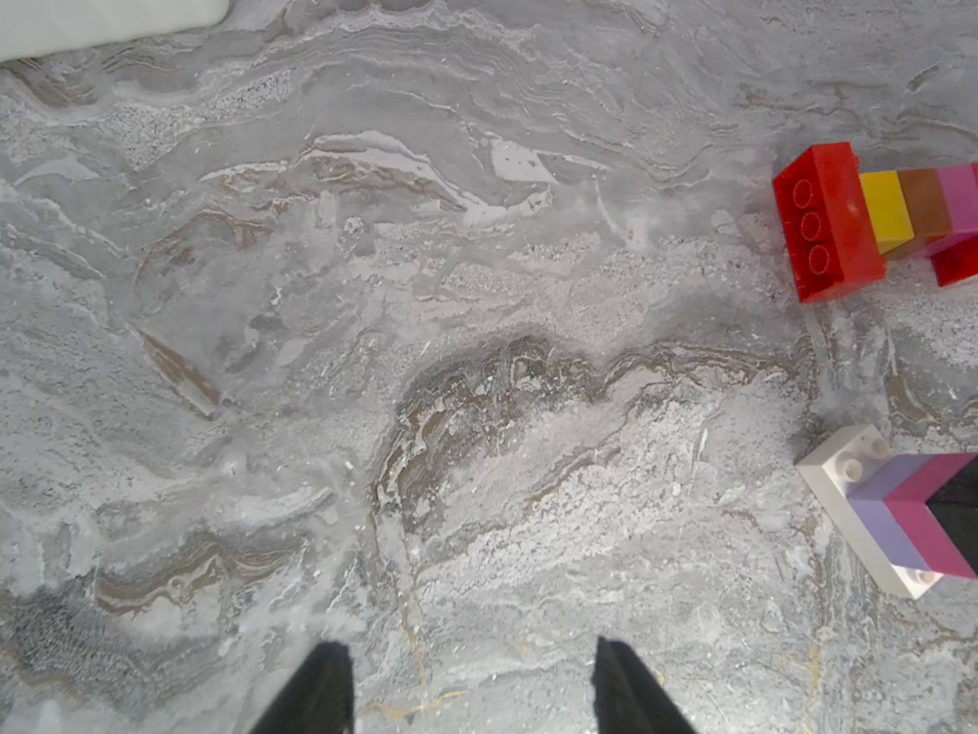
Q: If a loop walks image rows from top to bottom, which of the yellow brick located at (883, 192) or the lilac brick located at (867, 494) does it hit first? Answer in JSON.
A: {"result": "the yellow brick"}
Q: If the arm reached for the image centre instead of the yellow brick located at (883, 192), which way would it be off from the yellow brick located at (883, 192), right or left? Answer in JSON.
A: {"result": "left"}
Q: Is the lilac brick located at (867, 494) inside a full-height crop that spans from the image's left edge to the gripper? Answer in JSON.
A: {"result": "no"}
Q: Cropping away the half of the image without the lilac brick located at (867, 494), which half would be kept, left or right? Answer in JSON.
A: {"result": "right"}
